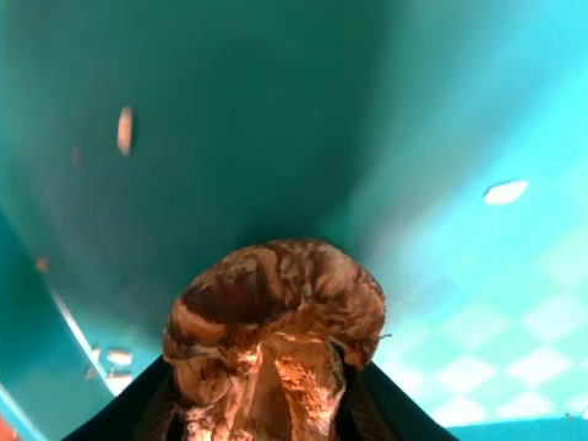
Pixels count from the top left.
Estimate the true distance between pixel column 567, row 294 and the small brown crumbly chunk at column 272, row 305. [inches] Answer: 2.5 inches
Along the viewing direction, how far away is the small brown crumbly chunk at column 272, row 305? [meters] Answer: 0.070 meters
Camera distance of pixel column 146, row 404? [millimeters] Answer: 62 millimeters
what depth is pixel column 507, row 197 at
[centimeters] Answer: 7.4 centimeters
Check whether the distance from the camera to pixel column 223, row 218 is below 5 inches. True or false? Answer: true
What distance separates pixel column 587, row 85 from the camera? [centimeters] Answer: 6.4 centimeters
